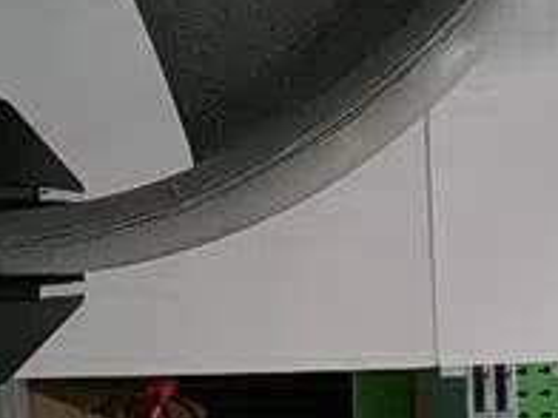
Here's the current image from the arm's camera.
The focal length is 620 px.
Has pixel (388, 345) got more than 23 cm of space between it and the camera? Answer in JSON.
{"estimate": true}
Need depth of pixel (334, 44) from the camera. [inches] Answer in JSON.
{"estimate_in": 5.4}
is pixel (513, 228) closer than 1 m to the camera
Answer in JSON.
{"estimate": true}
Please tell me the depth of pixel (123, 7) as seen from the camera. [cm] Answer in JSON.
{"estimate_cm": 49.2}
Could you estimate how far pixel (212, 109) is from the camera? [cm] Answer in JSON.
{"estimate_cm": 14.3}
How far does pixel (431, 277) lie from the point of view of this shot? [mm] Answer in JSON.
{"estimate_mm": 460}
